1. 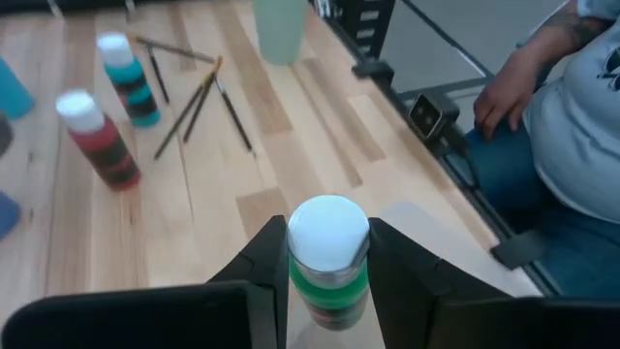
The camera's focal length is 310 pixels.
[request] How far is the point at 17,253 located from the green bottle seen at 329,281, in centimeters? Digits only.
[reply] 30.6
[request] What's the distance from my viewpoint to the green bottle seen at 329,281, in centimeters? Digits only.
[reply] 9.7
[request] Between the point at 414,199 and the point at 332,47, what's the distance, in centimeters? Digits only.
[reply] 29.3
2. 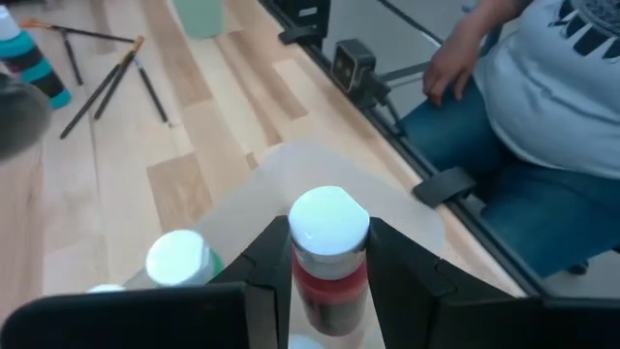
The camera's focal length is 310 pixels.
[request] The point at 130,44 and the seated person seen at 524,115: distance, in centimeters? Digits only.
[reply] 65.1
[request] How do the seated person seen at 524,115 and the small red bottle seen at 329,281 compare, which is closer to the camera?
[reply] small red bottle
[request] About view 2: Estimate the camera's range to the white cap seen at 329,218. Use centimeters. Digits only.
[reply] 10.4
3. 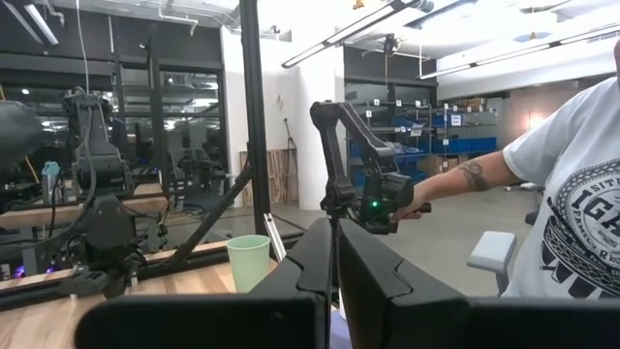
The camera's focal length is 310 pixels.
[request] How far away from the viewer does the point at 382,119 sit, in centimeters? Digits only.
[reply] 532.9
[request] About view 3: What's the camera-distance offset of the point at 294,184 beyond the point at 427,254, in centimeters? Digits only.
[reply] 220.9
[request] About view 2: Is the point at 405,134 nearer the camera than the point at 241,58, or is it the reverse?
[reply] point at 405,134
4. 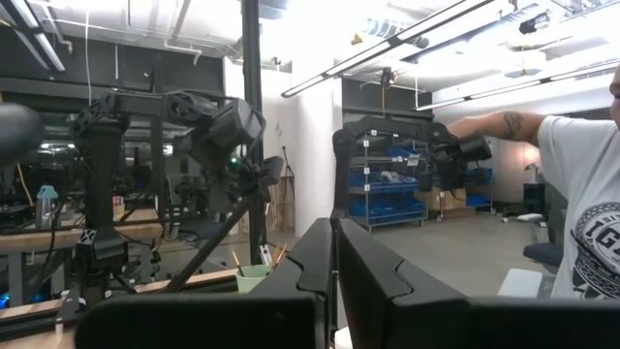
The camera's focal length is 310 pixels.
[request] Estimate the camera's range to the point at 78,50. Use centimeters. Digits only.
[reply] 389.0
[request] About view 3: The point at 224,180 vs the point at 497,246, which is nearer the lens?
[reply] point at 497,246
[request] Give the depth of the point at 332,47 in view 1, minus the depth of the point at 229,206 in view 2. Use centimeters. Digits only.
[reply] 22.1
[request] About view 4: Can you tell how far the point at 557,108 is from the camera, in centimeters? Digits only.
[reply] 472.8
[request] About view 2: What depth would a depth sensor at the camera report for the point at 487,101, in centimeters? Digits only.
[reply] 63.1
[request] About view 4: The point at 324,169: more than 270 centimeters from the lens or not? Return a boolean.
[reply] true
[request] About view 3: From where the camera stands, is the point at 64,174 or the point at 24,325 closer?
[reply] point at 24,325
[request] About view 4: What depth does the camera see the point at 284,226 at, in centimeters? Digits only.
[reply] 497.1
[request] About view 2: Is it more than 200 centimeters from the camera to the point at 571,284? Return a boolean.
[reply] false
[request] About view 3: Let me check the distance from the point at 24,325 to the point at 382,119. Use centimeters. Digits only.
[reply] 523.0
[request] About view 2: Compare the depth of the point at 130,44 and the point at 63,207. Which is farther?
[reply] point at 130,44
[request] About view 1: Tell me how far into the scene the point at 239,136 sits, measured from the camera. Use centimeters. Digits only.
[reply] 36.4
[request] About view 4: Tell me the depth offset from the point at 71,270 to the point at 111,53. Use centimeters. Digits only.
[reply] 336.3
